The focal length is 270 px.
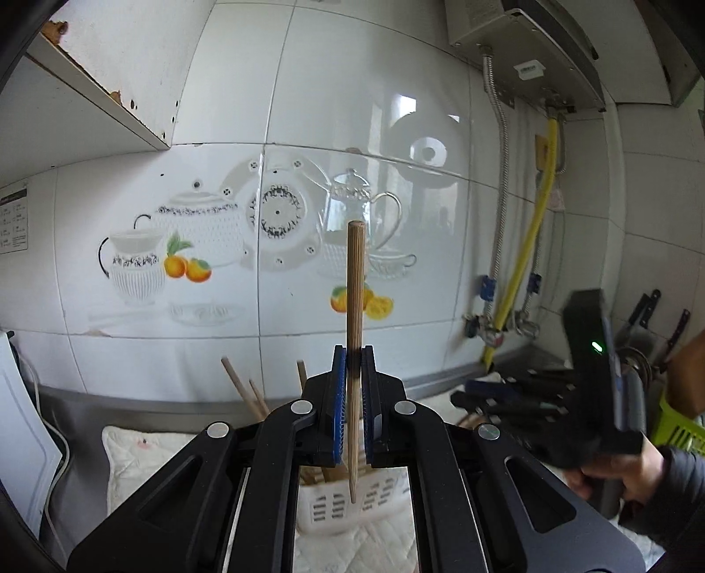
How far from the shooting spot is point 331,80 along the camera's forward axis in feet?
0.971

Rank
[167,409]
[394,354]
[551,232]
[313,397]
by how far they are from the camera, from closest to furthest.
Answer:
1. [313,397]
2. [167,409]
3. [394,354]
4. [551,232]

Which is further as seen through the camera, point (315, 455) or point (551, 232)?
point (551, 232)

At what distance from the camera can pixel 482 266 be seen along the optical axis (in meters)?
0.473

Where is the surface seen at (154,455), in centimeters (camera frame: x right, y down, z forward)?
(-31.8, 27.1, 27.6)

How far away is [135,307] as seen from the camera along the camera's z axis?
0.273m

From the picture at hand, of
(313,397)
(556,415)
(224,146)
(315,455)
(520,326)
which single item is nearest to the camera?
(315,455)

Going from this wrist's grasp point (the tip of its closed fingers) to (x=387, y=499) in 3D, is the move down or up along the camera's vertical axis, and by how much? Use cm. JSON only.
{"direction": "down", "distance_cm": 24.2}

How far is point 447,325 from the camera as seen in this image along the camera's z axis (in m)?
0.474

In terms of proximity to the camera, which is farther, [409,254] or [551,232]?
[551,232]

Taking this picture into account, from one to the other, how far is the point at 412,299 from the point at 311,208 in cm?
21.1

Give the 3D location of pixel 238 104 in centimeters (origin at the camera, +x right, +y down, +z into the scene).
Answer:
(-14.8, -22.8, 26.3)

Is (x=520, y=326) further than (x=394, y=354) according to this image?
Yes

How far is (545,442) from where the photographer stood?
4.67 inches

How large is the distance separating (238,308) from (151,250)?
142mm

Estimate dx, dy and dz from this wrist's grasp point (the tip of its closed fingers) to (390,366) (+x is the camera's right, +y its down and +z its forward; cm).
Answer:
(6.0, 10.4, 31.8)

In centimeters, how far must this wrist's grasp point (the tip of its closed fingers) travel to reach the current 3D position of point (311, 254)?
24.0

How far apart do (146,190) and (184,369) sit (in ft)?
0.818

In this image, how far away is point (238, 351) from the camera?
345 mm

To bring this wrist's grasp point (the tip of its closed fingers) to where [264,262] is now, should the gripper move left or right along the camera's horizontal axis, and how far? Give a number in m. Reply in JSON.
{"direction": "left", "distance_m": 0.116}

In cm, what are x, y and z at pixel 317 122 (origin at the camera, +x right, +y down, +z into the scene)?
(-4.9, -21.4, 30.8)

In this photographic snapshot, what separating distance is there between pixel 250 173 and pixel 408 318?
32.0cm

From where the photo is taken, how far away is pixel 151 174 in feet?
0.803

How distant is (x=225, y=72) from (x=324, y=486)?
0.496 meters

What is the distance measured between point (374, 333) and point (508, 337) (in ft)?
1.184

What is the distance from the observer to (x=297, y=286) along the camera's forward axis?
355 mm

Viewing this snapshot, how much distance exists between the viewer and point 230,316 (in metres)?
0.330
